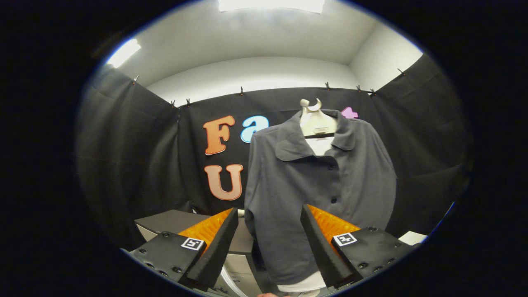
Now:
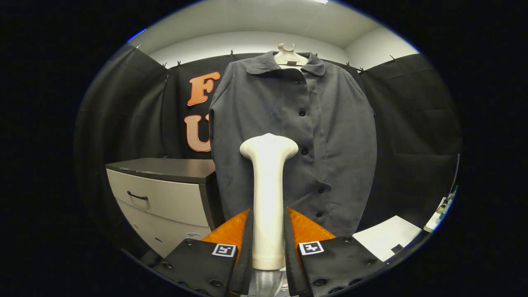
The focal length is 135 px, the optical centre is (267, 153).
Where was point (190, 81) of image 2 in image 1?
[204, 125]
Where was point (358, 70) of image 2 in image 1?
[368, 92]
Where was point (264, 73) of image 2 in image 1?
[296, 160]
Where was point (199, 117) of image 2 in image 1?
[219, 168]
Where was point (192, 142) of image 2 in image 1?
[216, 191]
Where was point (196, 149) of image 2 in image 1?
[220, 197]
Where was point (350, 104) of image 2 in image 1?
[375, 176]
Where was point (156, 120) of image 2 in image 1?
[174, 167]
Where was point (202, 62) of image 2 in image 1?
[212, 102]
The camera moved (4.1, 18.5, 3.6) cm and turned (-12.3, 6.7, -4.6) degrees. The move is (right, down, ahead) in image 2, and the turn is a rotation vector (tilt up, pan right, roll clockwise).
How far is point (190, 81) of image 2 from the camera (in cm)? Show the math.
Match in image 1: (204, 125)
Lens distortion: too large to triangulate
Estimated depth ≈ 86.0 cm
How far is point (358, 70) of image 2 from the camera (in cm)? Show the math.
Match in image 1: (368, 92)
Lens distortion: too large to triangulate
Estimated depth ≈ 98.5 cm
